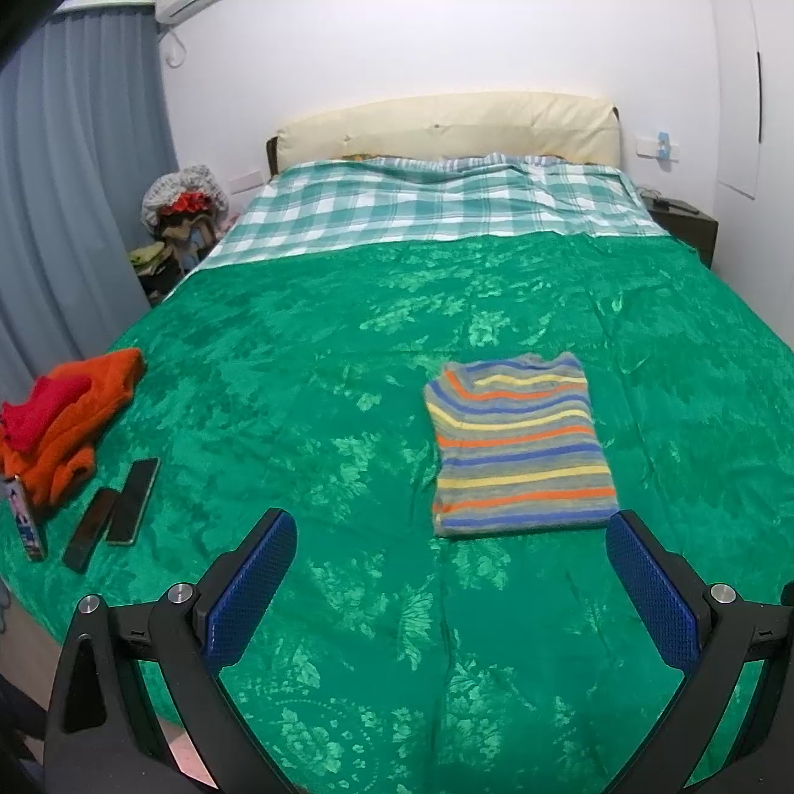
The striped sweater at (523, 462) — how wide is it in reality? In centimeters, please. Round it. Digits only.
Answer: 16
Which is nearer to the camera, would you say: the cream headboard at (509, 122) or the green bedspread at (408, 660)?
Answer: green bedspread
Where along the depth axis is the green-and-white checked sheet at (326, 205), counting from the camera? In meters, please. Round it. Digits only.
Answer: 1.19
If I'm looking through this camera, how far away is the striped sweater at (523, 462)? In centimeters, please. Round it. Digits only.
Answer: 37
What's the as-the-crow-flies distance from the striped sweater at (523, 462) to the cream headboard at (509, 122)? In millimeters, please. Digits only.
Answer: 1398
